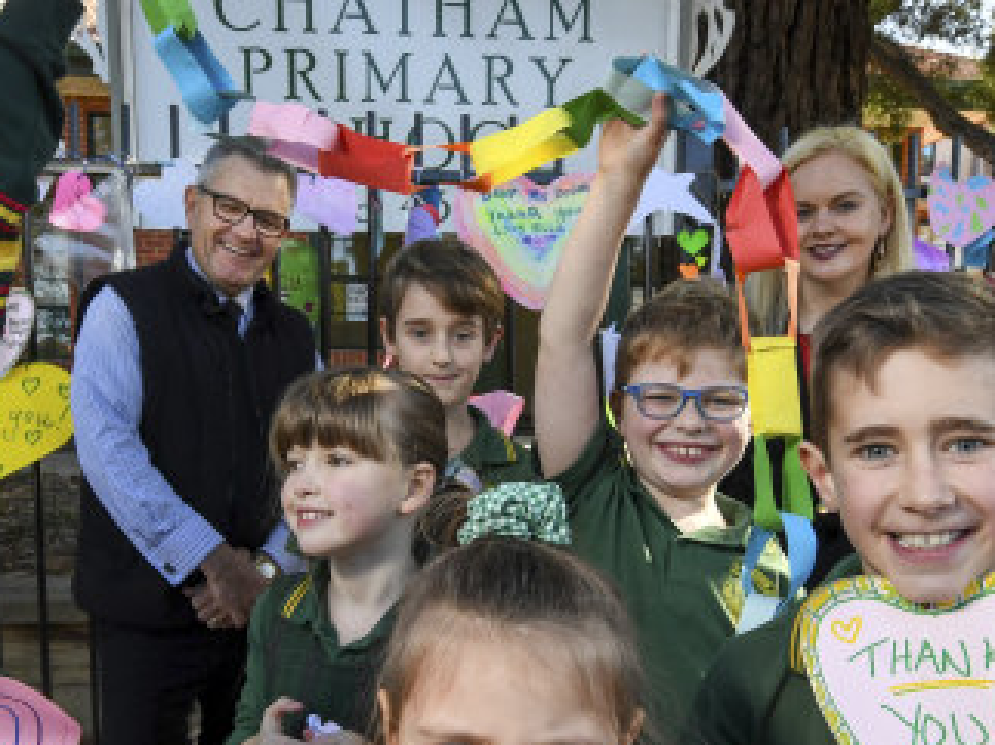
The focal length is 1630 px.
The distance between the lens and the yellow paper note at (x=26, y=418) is 1.9 m.
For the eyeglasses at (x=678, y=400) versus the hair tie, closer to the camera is the hair tie.
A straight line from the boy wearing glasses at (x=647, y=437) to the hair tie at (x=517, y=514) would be 0.4 m long.
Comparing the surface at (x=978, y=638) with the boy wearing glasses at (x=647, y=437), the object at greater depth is the boy wearing glasses at (x=647, y=437).
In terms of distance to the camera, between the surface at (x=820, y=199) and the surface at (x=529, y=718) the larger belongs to the surface at (x=820, y=199).
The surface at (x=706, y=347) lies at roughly 1.4 m from the camera.
